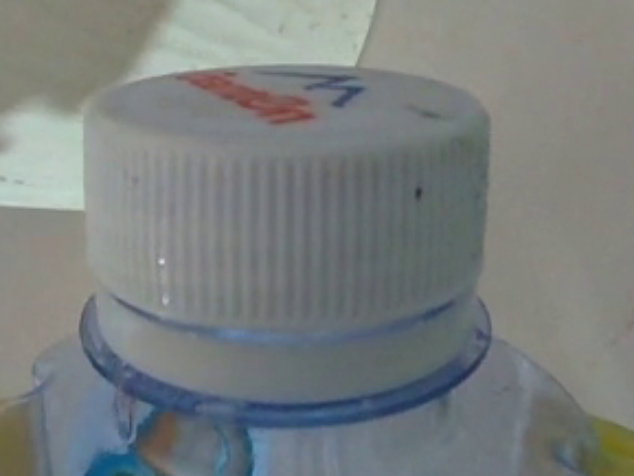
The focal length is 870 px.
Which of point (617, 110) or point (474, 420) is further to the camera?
point (617, 110)

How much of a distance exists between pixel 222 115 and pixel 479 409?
0.118 feet

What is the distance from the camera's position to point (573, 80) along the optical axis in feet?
0.96

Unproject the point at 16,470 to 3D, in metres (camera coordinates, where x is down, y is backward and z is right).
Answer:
(0.021, -0.078, -0.027)

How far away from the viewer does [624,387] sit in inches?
10.87

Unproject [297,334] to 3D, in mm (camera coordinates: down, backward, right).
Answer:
(8, -70, -2)

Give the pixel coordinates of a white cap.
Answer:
(288, 205)

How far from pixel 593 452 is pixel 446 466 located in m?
0.02

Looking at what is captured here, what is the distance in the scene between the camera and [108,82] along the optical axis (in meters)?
0.27

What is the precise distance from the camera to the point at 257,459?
72 mm

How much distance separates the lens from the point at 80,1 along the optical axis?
0.24 meters

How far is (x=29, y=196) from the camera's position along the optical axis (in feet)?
1.01

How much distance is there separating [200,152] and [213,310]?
1.3 cm

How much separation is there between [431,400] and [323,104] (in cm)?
2.8

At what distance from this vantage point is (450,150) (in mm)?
71

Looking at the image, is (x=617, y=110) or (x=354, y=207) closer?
(x=354, y=207)

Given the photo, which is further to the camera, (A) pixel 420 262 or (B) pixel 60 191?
(B) pixel 60 191

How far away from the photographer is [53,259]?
473 mm
